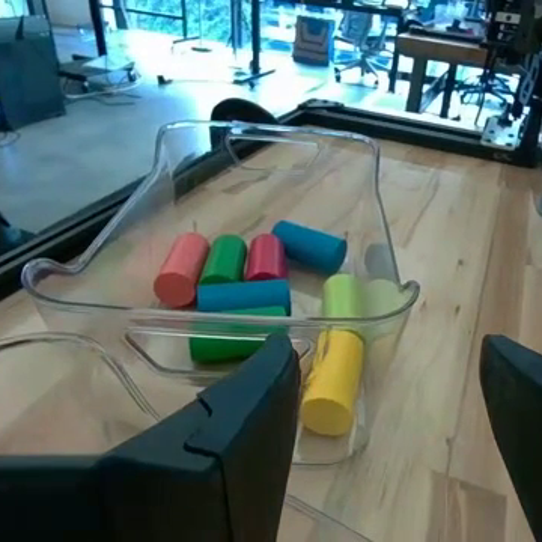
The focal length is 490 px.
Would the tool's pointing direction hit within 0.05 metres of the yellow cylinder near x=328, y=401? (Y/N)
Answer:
N
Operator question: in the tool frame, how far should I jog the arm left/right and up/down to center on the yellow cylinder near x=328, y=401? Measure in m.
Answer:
The gripper should go 0.02 metres to the left and 0.10 metres down.
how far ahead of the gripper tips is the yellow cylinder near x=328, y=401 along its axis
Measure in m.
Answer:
Roughly 0.13 metres.
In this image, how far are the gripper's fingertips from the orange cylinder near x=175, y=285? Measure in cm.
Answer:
27 centimetres in a straight line.
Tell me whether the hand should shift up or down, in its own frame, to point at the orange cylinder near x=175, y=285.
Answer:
To aim directly at the orange cylinder near x=175, y=285, the end effector must shift, in its own frame, down.
